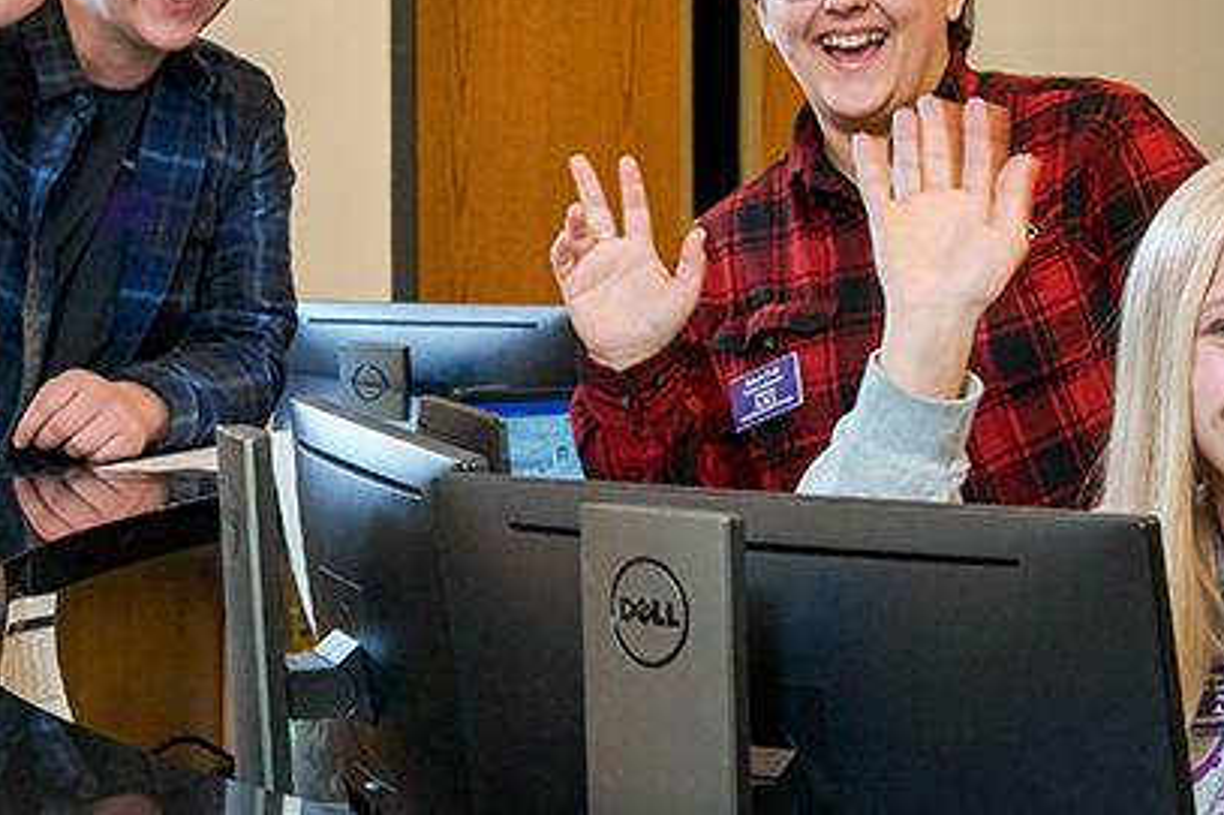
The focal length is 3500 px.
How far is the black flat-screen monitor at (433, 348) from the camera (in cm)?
414.5
